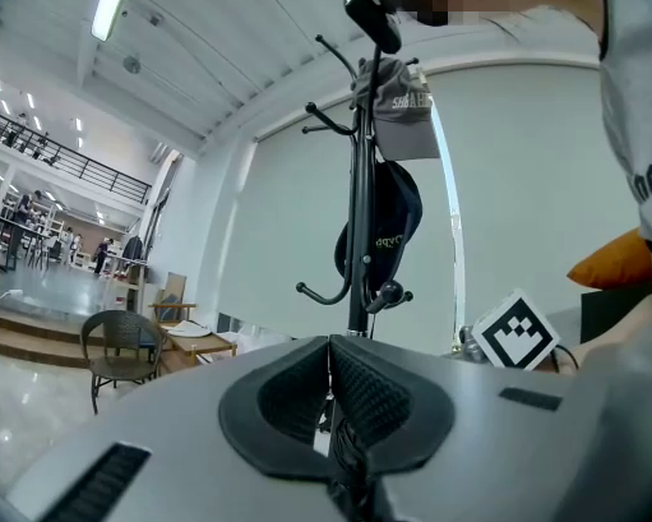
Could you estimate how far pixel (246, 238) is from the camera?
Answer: about 1.55 m
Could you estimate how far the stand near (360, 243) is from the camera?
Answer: about 0.30 m
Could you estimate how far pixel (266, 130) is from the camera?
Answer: about 1.76 m
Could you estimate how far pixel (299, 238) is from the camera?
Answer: about 1.25 m
